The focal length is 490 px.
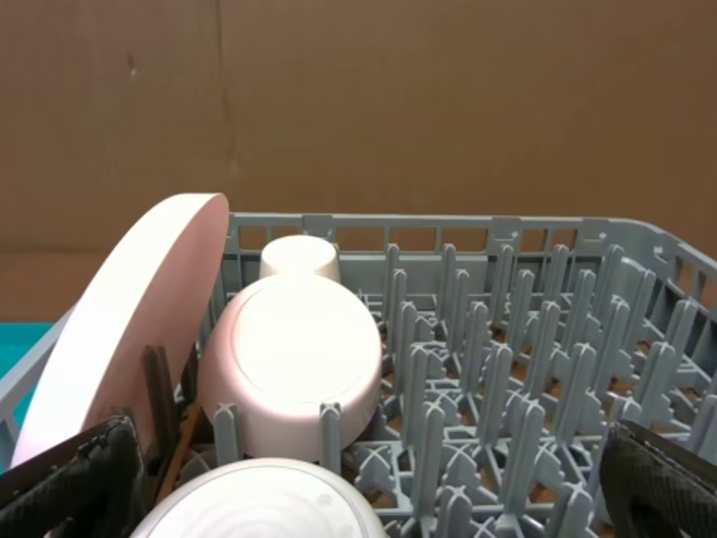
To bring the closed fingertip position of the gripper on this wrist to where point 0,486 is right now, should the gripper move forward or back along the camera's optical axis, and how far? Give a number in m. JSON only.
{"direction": "back", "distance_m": 0.029}

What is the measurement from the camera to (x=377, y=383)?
28.5 centimetres

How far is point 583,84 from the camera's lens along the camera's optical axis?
1.790ft

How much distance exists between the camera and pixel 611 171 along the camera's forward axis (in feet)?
1.925

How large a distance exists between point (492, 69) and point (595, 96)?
0.415 ft

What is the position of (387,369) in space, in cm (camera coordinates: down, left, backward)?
(8.5, -2.5, -40.8)

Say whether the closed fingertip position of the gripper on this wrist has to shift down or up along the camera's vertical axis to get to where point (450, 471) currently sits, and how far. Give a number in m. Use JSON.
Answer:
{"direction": "down", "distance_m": 0.087}

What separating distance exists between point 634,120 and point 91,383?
2.011 feet

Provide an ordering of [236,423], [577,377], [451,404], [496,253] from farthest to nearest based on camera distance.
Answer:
[496,253]
[451,404]
[577,377]
[236,423]

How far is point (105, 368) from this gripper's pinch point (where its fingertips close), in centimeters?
11.4

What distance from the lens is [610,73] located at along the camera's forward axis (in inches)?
21.26

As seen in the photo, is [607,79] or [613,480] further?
[607,79]

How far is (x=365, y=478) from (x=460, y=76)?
0.440 meters

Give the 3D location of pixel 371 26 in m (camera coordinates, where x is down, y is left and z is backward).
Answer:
(-0.263, -0.014, -0.523)

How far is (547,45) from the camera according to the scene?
1.734ft

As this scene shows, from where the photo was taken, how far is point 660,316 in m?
0.461

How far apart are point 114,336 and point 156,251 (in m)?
0.039

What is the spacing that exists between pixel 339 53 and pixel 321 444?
43.4cm

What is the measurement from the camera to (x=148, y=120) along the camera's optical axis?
56.8 cm

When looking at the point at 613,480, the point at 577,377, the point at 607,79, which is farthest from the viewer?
the point at 607,79

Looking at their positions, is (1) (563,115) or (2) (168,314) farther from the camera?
(1) (563,115)

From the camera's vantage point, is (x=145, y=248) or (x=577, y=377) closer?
(x=145, y=248)

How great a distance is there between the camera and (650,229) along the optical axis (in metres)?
0.491

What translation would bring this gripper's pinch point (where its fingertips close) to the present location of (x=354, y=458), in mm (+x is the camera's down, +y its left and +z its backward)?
(85, 4, -212)

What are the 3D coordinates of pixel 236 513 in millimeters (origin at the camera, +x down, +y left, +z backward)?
(96, 47, -190)

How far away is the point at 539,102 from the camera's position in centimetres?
55.4

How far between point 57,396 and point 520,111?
539 mm
